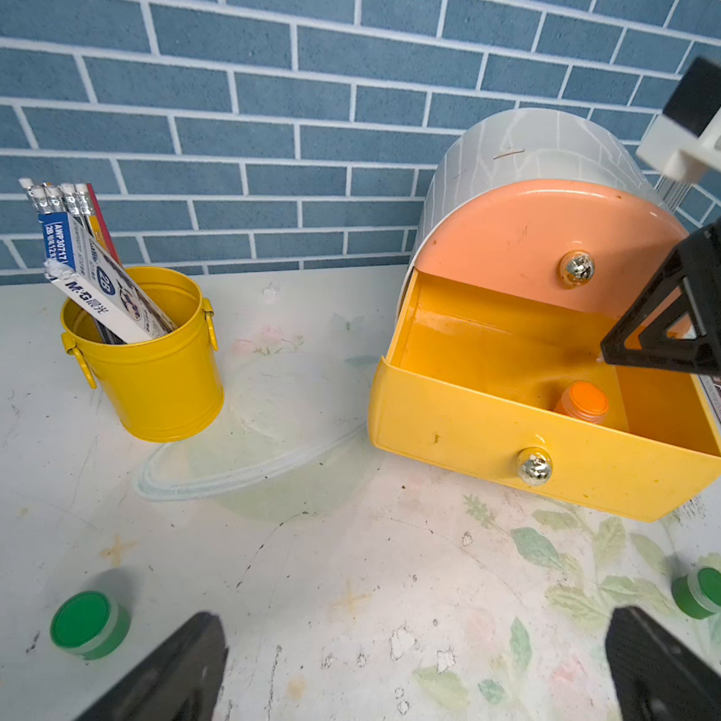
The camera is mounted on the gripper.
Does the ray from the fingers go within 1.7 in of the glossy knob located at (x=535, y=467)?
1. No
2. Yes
1
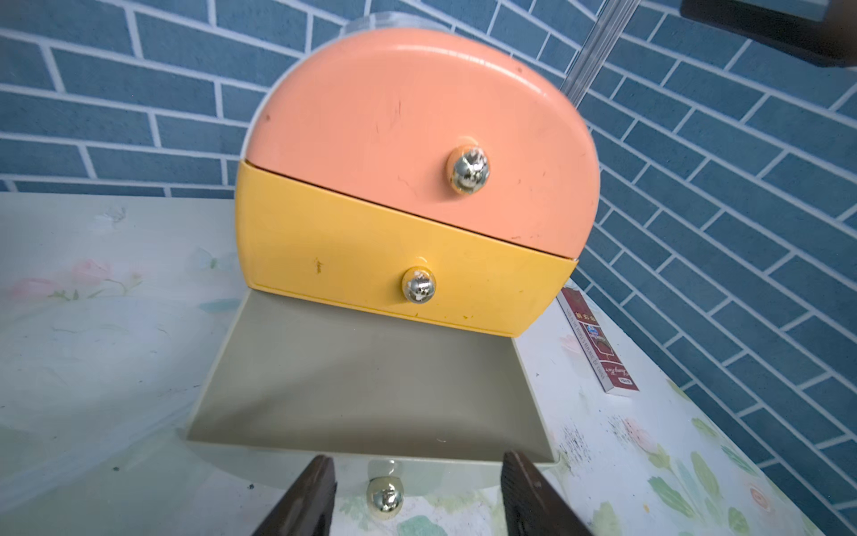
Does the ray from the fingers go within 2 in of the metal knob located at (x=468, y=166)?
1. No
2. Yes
1
